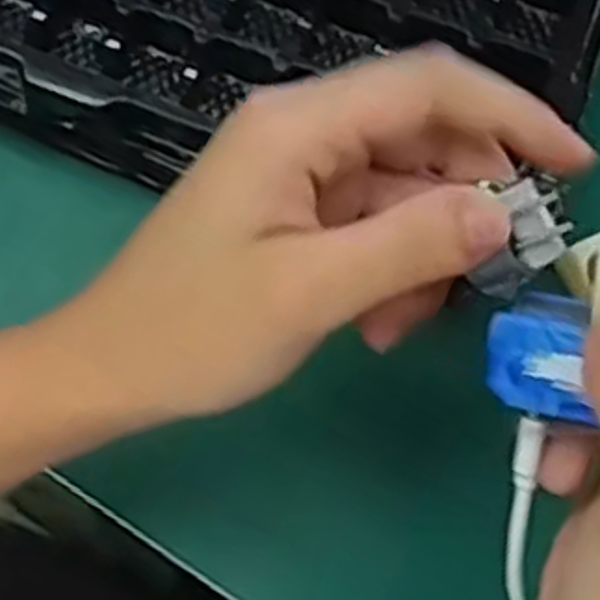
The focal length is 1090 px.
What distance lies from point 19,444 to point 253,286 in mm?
79

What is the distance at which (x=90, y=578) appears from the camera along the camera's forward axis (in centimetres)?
61.9

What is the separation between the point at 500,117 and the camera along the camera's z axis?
272 mm

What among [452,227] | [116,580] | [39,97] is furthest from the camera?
[116,580]

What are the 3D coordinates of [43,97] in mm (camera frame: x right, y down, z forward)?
(-99, -78, 412)

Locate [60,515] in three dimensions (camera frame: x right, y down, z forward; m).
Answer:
(-0.122, 0.109, 0.564)

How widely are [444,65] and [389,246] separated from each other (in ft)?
0.159

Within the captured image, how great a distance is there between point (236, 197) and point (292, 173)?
0.048 feet

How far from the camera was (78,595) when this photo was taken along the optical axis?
0.616 meters

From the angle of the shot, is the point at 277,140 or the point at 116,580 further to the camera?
the point at 116,580

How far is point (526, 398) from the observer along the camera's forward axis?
274mm

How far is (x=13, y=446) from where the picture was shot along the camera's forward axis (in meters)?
0.287

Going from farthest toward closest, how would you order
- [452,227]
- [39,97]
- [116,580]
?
[116,580]
[39,97]
[452,227]

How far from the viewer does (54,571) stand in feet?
2.009

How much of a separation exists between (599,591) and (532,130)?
11.0 centimetres

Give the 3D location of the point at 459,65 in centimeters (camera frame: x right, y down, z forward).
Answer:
(4.0, -5.9, 27.1)

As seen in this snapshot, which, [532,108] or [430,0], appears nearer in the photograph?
[532,108]

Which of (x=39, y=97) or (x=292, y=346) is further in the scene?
(x=39, y=97)

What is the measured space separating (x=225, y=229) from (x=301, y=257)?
19mm

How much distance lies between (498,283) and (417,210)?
33 mm

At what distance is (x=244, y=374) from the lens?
0.264 m

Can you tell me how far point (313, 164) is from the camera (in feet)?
0.863

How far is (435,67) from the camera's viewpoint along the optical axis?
0.875 feet
